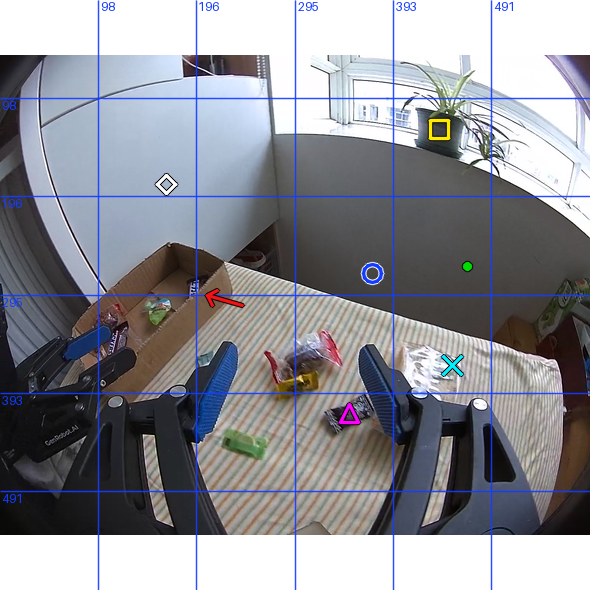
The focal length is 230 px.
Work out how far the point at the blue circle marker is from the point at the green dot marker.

13.2 in.

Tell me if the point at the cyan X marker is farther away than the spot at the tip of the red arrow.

No.

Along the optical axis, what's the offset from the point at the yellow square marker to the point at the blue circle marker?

15.1 in.

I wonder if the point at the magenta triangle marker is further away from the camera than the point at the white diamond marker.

No.

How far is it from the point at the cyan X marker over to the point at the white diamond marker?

22.2 in.

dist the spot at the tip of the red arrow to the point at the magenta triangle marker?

9.2 in.

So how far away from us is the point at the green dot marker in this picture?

22.1 in.

